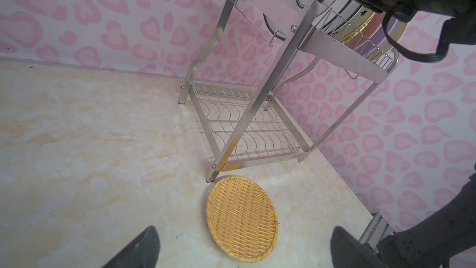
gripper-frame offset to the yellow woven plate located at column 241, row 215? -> 0.5 cm left, 25.7 cm down and 23.0 cm forward
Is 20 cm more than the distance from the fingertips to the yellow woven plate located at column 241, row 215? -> No
